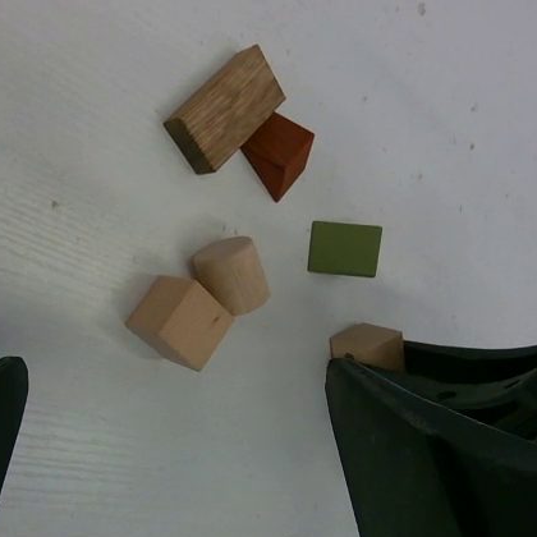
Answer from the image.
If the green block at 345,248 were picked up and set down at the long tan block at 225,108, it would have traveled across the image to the left.
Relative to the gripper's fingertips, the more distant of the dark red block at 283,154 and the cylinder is the dark red block.
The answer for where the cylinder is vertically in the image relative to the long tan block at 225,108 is down.
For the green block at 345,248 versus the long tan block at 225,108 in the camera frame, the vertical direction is down.
